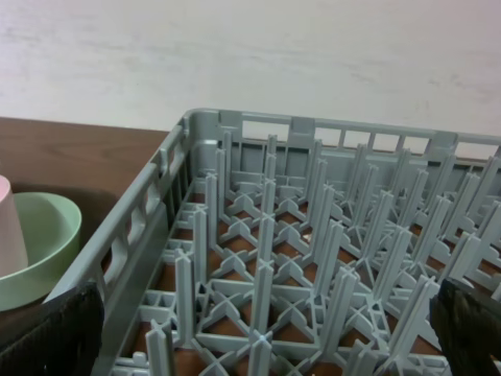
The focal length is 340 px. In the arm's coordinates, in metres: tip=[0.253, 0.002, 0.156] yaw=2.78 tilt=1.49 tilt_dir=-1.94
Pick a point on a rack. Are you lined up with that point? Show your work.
Rack: pixel (350, 292)
Going straight down, the gripper lands: below the picture
Offset right in the picture ~ 0.065 m
Offset up in the picture ~ 0.100 m
Picture right, in the arm's axes = (cos(yaw), sin(yaw)) = (cos(2.78), sin(2.78)) = (-0.935, 0.354)
Picture up, in the arm's axes = (-sin(yaw), cos(yaw)) = (-0.354, -0.935)
Move = offset right * picture right + offset up * picture up = 0.065 * (-0.935, 0.354) + 0.100 * (-0.354, -0.935) = (-0.096, -0.070) m
New position = tip + move = (0.253, 0.002) + (-0.096, -0.070) = (0.157, -0.068) m
Length of the move = sqrt((-0.096)**2 + (-0.070)**2) = 0.119 m
Lined up (within 0.02 m)? 0.119 >= 0.02, so no
